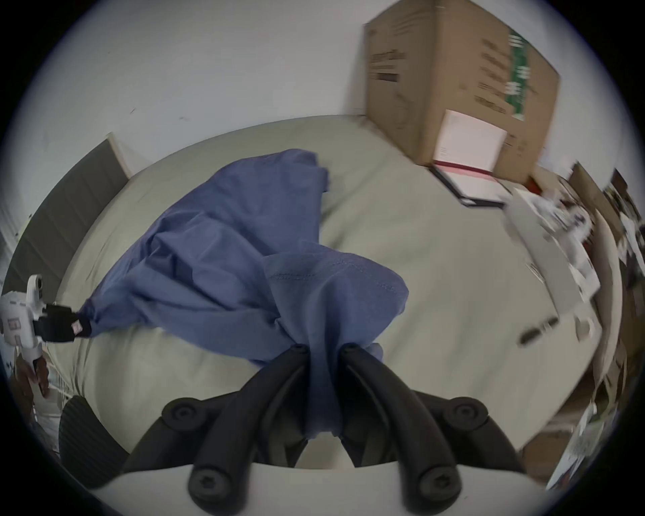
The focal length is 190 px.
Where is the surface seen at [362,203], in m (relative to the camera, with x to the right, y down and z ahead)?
(0.066, -0.090, 0.302)

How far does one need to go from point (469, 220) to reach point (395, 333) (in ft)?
0.841

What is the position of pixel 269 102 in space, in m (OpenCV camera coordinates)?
(-0.254, -0.745, 0.689)

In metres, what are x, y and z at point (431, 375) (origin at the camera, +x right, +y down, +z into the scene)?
(0.109, 0.117, 0.147)

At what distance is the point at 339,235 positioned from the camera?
0.858 feet

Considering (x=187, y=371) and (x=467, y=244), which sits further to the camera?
(x=467, y=244)

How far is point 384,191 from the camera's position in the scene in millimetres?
321

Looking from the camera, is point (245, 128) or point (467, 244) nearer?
point (467, 244)

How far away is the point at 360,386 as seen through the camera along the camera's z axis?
64 millimetres

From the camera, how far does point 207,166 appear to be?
479 millimetres

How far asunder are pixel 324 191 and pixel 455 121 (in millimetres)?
368

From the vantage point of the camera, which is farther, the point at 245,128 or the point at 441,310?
the point at 245,128

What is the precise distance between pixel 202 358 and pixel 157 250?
186 mm

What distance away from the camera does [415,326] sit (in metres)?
0.180

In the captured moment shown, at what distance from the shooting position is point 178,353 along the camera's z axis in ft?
0.553

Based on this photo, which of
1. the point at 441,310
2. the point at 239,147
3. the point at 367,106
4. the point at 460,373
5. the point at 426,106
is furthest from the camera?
the point at 367,106

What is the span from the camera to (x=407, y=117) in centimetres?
38.6

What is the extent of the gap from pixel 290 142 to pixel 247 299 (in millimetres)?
512

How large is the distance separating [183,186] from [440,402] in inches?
24.66

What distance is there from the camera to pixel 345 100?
71.3cm

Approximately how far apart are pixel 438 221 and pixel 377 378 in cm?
28.8

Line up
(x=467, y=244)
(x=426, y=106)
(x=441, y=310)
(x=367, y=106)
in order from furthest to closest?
(x=367, y=106)
(x=426, y=106)
(x=467, y=244)
(x=441, y=310)

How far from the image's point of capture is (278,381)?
0.063 metres
